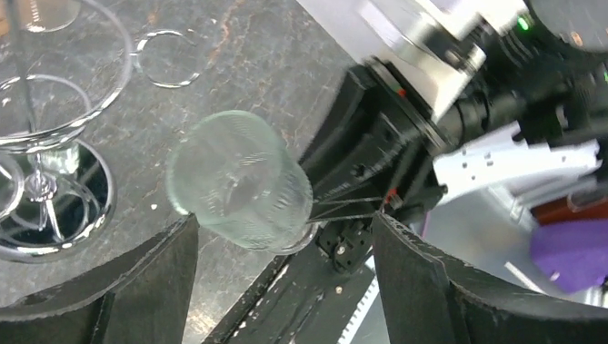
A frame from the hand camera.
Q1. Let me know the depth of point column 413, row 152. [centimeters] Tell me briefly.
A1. About 24.1 centimeters.

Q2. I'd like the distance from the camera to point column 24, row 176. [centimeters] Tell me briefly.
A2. I'd estimate 39.5 centimeters.

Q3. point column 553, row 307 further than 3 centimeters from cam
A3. yes

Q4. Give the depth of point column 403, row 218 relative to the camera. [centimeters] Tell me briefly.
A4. About 48.6 centimeters.

